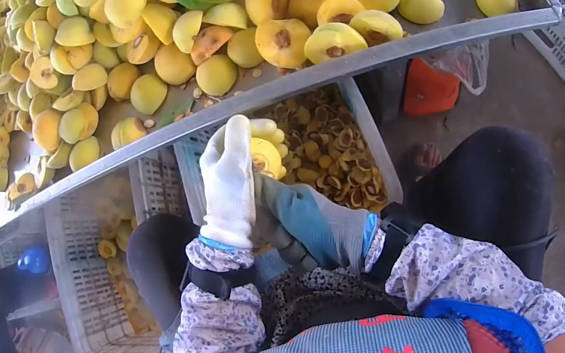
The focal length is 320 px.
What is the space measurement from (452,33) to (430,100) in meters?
0.299

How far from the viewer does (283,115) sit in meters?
0.701

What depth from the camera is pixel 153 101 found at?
1.433ft

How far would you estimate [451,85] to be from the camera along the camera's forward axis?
0.543 meters

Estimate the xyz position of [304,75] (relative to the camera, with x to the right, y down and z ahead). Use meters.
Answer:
(0.024, -0.109, 0.337)

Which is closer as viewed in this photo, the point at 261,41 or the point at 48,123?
the point at 261,41

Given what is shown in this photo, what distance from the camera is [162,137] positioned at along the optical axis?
0.367m

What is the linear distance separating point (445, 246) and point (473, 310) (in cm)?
6.8

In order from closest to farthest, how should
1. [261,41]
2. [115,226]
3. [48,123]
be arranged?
[261,41] < [48,123] < [115,226]

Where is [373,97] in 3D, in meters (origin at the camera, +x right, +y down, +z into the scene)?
(0.187, -0.164, 0.634)

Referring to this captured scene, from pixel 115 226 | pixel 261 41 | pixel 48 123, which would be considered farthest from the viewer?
pixel 115 226

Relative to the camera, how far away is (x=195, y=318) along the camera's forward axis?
0.302m

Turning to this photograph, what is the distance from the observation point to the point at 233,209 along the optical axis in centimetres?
32.2

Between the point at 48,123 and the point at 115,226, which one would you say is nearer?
the point at 48,123

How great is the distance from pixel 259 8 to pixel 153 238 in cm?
32.2

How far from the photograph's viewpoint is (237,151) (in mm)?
321

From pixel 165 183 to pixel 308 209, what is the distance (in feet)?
1.651

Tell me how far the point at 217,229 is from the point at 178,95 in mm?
225

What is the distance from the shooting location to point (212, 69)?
1.320 feet

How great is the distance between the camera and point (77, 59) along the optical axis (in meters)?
0.398

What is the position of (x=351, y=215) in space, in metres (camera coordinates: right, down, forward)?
(0.066, 0.037, 0.304)

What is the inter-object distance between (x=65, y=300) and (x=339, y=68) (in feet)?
2.580
